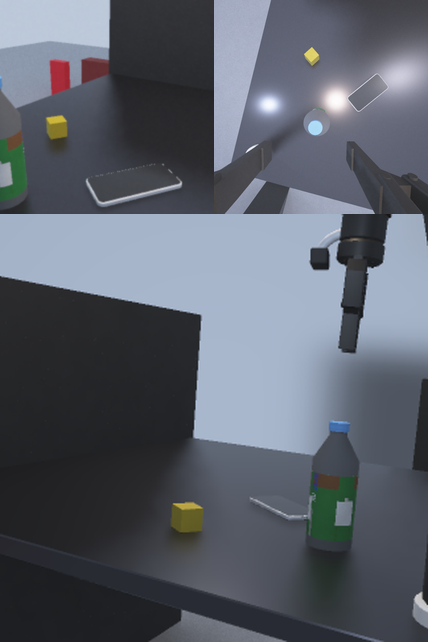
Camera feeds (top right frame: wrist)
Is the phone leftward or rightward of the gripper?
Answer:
right
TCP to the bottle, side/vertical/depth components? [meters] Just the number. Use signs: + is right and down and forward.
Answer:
(+0.005, -0.005, +0.106)
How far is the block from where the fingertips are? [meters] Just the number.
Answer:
0.334
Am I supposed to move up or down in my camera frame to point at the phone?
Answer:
up
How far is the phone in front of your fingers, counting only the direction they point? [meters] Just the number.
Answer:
0.282
